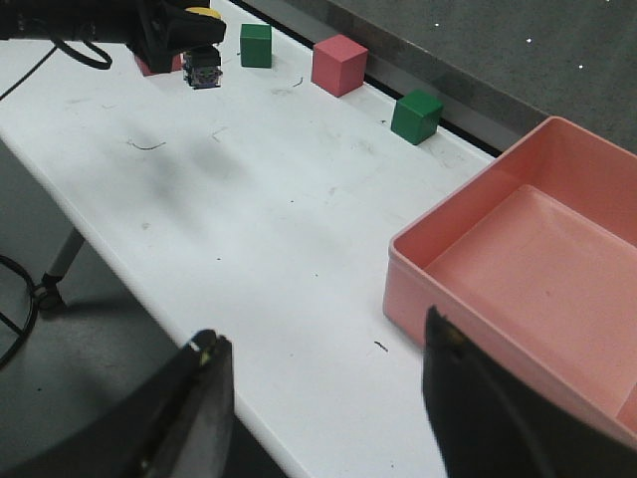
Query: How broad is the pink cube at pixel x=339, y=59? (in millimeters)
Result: 80 mm
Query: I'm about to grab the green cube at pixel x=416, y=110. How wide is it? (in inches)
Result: 2.5 in
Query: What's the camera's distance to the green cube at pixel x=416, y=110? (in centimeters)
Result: 66.0 cm
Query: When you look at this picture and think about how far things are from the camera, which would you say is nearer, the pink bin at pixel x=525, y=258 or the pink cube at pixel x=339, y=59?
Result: The pink bin
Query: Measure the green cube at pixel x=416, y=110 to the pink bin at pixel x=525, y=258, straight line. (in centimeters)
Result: 24.0 cm
